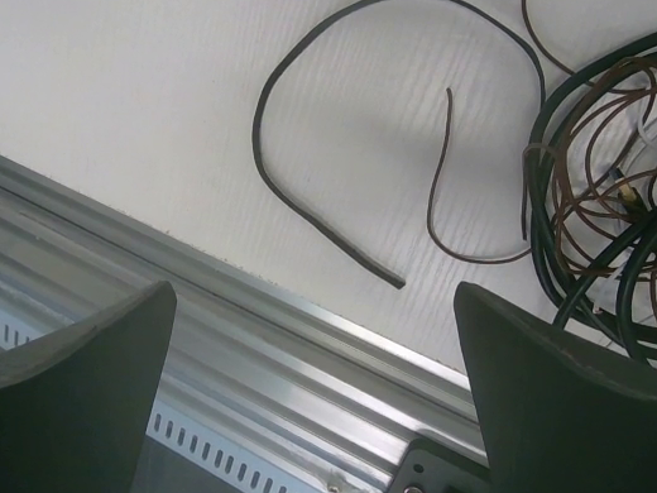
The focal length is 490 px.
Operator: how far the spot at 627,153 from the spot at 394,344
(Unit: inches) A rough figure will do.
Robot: 6 inches.
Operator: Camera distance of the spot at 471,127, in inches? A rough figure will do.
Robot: 10 inches.
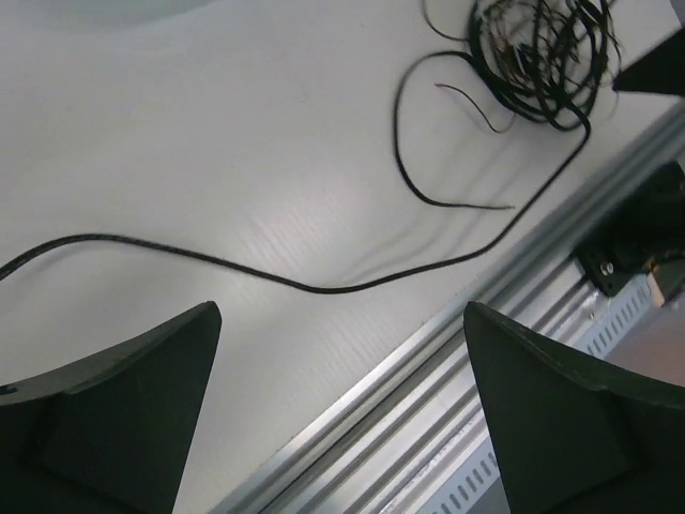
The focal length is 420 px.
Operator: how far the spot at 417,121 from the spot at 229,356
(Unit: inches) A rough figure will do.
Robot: 11 inches.
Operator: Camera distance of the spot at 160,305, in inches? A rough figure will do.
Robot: 12 inches.
